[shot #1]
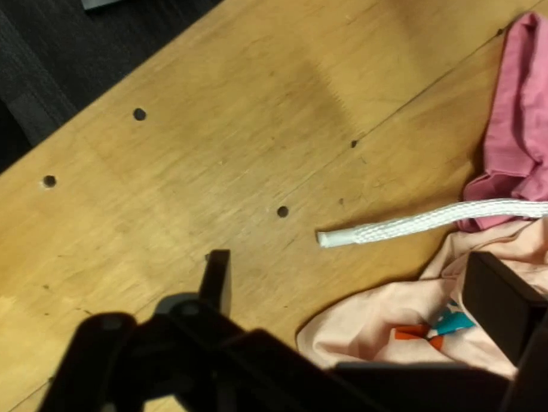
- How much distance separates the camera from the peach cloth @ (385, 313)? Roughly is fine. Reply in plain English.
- The distance from the camera to the peach cloth @ (385, 313) is 38 centimetres.
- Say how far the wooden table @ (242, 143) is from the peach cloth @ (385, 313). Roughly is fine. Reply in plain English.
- A string stretched from the wooden table @ (242, 143) to the peach cloth @ (385, 313) would measure 19 centimetres.
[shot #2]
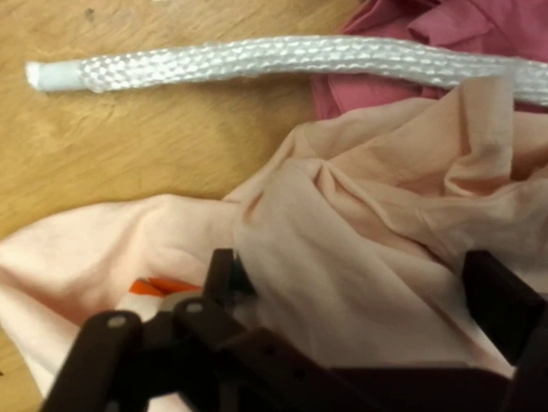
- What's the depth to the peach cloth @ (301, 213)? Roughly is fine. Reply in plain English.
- From where the picture was taken, the peach cloth @ (301, 213) is about 15 centimetres away.
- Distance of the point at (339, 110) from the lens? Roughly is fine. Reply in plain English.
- The z-distance from the camera to the point at (339, 110) is 18 centimetres.
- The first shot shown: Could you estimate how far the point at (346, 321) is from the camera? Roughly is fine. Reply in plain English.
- The z-distance from the camera to the point at (346, 321) is 37 centimetres.
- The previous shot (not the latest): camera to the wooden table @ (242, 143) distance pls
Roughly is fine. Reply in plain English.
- The distance between the camera and the wooden table @ (242, 143) comes out to 33 centimetres.
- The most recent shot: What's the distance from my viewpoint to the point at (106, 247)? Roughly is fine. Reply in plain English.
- The scene depth at the point at (106, 247) is 20 centimetres.
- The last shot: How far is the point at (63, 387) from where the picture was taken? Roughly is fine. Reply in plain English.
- Along the camera's viewing axis, the point at (63, 387) is 9 centimetres out.
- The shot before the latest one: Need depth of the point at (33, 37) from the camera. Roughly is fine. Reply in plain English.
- The camera sees the point at (33, 37) at a depth of 106 centimetres.
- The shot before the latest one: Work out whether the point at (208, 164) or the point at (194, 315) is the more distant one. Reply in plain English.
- Measured from the camera, the farther of the point at (208, 164) and the point at (194, 315) is the point at (208, 164).
